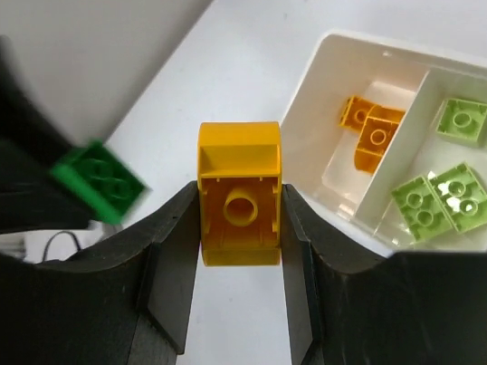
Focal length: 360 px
Between the small green brick seen at (463, 124) and the green lego brick seen at (97, 177), which is at greater depth?

The small green brick.

I want to know how far the small green brick seen at (463, 124) is from the green lego brick seen at (97, 177).

0.284 metres.

Please work out how wide the green lego brick seen at (97, 177) is.

0.031 metres.

How far does the green lego brick seen at (97, 177) extend at its longest?

0.048 metres.

